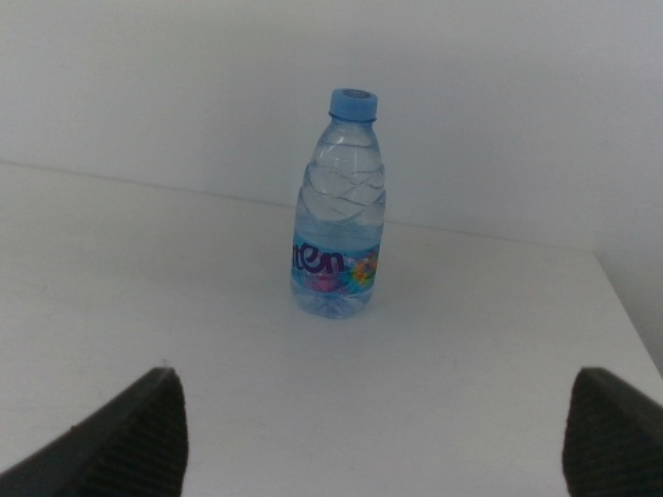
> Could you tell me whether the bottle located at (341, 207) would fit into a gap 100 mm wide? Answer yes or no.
Yes.
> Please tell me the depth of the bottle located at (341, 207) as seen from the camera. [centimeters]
42.6 cm.
